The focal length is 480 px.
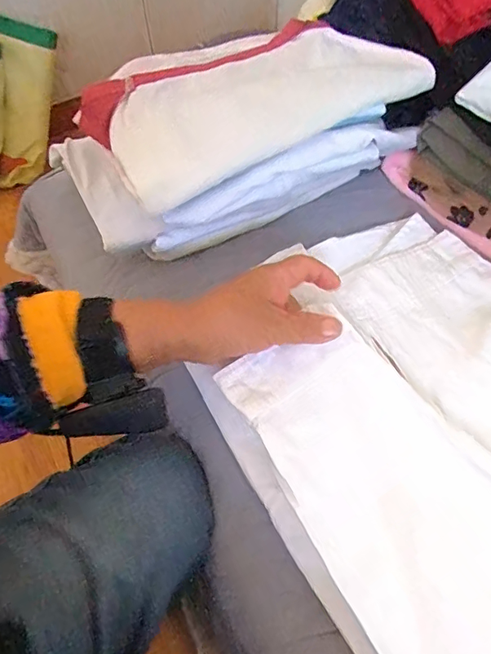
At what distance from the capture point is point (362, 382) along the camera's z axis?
35.6 cm

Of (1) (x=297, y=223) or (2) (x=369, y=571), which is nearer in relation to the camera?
(2) (x=369, y=571)

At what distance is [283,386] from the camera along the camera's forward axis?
0.362 meters

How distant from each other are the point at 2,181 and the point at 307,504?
111.7 cm

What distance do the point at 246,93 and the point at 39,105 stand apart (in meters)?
0.866

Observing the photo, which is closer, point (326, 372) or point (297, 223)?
point (326, 372)

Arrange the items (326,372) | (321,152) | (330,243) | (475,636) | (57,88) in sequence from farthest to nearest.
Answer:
(57,88) > (330,243) > (321,152) > (326,372) > (475,636)

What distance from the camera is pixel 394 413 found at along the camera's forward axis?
1.136ft

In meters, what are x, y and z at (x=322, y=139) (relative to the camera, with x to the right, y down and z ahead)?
(0.064, -0.156, 0.401)

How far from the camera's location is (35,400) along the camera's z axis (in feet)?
0.982

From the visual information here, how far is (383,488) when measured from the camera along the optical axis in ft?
1.087

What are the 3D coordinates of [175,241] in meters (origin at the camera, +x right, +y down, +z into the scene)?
(-0.062, -0.075, 0.427)

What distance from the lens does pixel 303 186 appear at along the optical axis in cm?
45.2

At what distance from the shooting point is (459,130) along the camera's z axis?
433mm

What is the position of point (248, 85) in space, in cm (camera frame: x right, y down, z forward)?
(0.2, -20.7, 41.4)

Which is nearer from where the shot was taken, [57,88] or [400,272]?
[400,272]

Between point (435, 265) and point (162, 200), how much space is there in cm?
24.5

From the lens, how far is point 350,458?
1.115 feet

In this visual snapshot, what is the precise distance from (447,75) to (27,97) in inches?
37.35

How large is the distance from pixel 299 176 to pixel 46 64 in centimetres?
89.0

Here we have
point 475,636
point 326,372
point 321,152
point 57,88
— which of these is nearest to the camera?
point 475,636

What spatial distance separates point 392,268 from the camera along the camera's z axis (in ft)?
1.425

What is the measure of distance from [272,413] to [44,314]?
0.167 meters
